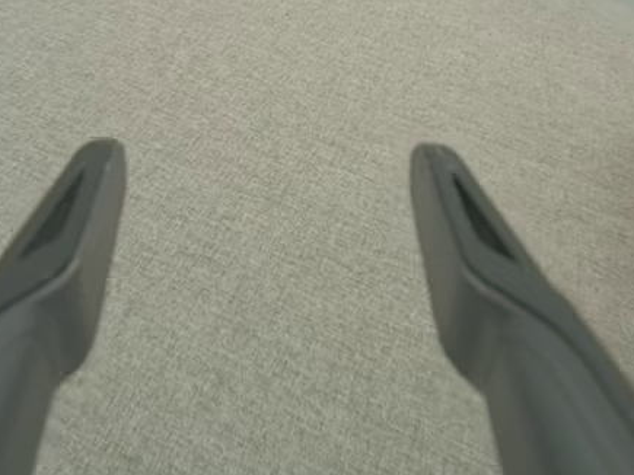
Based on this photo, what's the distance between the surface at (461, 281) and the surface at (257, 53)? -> 9.8 inches.
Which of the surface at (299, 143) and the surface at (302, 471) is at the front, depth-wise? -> The surface at (302, 471).
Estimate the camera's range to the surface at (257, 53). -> 12.4 inches.
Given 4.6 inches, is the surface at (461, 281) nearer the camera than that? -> Yes.
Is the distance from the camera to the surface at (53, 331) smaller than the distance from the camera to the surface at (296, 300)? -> Yes.
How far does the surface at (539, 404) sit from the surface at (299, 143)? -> 8.4 inches.
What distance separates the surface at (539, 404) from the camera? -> 2.9 inches.
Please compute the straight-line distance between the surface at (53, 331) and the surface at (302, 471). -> 5.4 inches.
